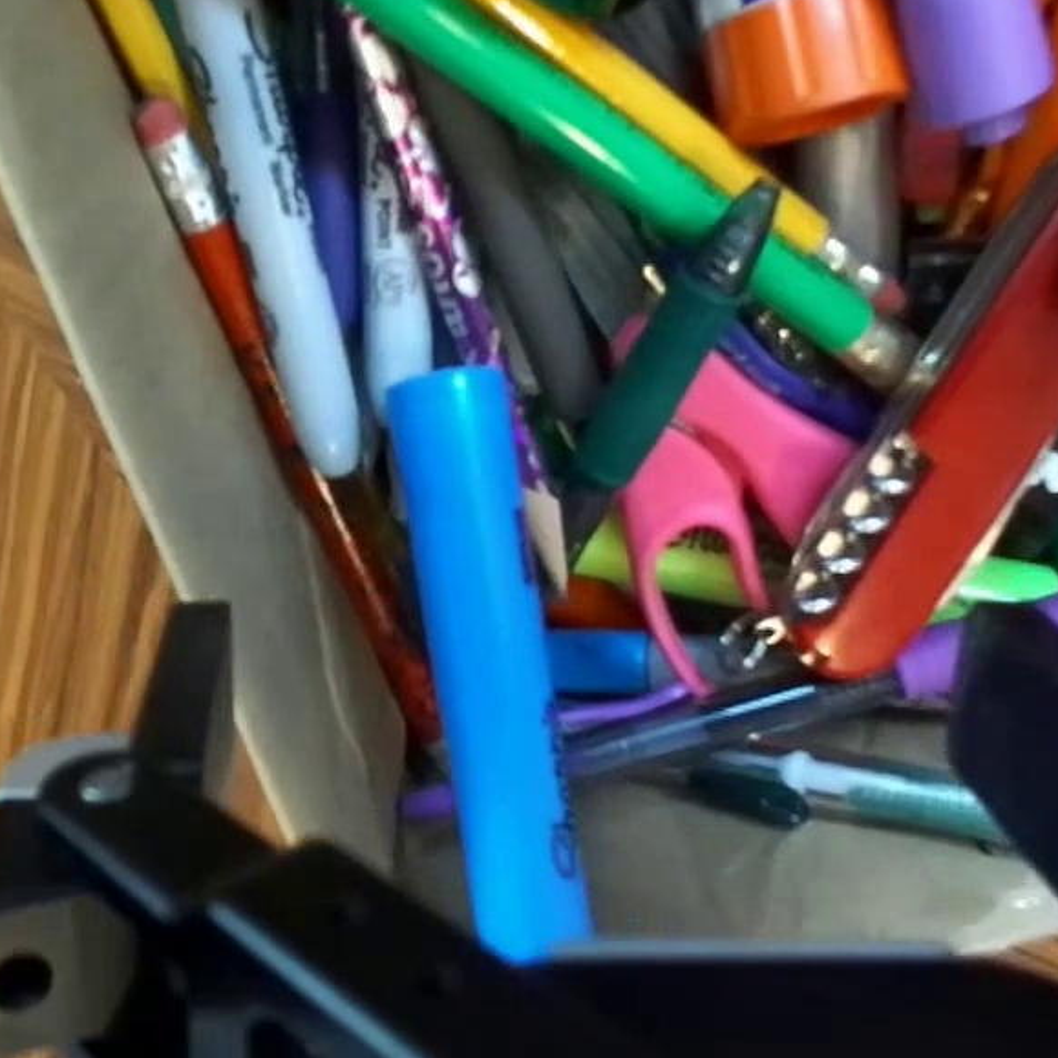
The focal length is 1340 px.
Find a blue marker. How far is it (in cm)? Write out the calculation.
Pixel: (452, 404)
Edge pixels: (433, 673), (545, 656)
Size in pixels = √((545 - 433)² + (673 - 656)²) = 113 px
Actual size ≈ 1.6 cm
Depth = focal length × actual size / size in pixels = 1340 × 1.6 / 113 = 19.0 cm
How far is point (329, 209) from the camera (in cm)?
20.5
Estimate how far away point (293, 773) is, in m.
0.19
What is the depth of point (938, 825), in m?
0.22
